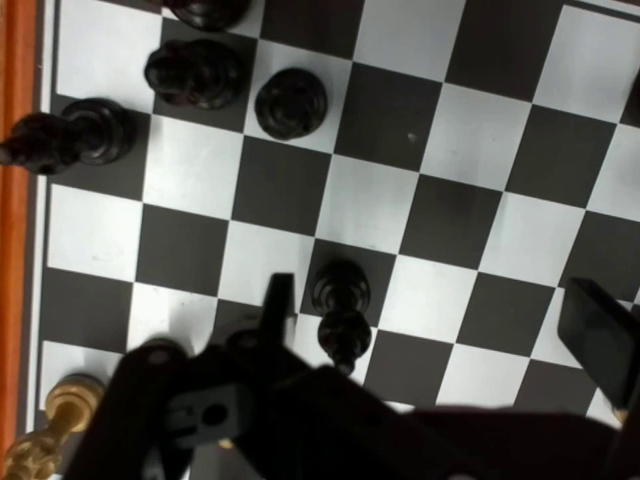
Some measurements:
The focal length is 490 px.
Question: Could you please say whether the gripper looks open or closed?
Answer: It appears open.

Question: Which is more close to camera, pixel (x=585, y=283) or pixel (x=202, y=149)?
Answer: pixel (x=585, y=283)

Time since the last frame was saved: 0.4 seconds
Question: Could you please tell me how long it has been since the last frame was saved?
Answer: It has been 0.4 seconds since the last frame was saved.

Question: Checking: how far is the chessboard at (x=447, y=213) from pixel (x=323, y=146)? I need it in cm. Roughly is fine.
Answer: 6

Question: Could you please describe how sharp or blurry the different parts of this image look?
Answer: The middle of the scene is fairly clear, while the dark parts closest to the camera at the bottom look blurry.

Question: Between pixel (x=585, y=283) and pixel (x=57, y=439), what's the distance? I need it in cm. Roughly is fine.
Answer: 22

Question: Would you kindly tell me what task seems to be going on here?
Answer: The robot or hand-held gripper seems to be handling or moving chess pieces on a board.

